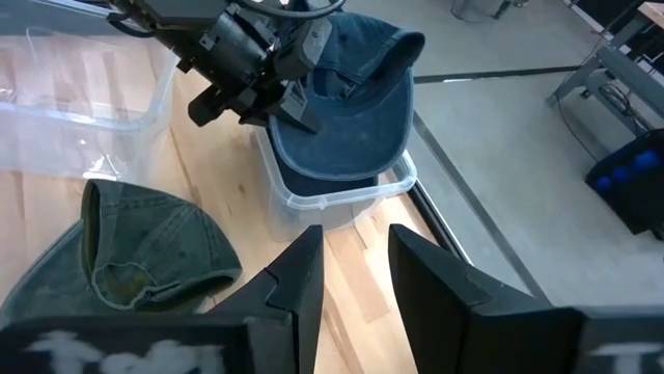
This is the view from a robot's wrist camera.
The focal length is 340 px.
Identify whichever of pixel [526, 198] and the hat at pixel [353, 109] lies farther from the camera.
Pixel [526, 198].
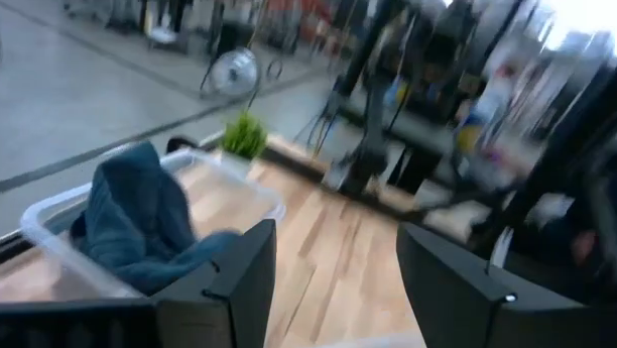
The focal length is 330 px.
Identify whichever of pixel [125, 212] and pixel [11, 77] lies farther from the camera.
Pixel [11, 77].
